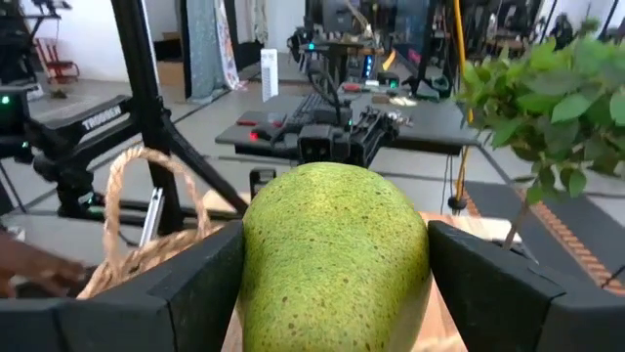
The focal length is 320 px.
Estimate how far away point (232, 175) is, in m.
2.53
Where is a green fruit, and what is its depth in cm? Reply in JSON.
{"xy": [335, 289], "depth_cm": 7.9}
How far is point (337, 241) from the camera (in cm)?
8.6
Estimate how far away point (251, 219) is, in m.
0.10
